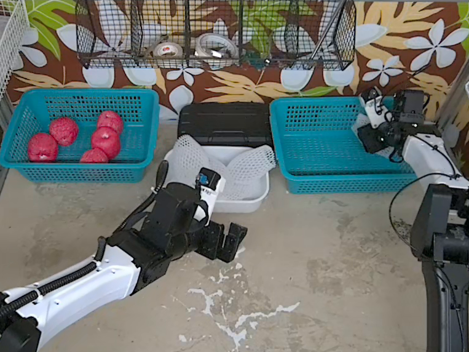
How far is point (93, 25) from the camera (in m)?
0.997
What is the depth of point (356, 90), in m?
1.191
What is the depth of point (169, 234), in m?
0.660
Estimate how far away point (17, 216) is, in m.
1.049
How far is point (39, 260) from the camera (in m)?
0.976
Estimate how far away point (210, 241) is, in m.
0.763
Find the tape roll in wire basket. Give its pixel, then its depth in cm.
(163, 49), 97.8 cm
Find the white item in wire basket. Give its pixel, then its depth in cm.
(206, 42), 100.8 cm
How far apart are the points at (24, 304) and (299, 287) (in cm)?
60.8
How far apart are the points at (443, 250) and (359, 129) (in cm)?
42.5
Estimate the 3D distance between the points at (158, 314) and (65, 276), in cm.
41.1
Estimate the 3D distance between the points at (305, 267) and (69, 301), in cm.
59.7
